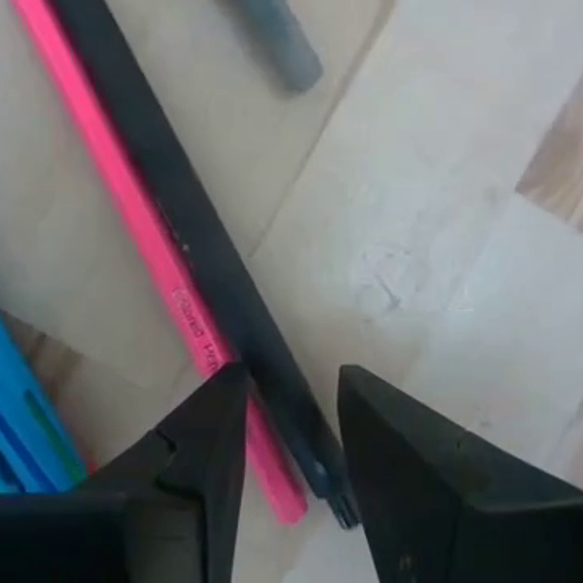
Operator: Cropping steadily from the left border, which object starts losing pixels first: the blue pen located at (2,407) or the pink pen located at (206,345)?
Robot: the blue pen
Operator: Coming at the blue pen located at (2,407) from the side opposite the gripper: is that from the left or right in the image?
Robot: left
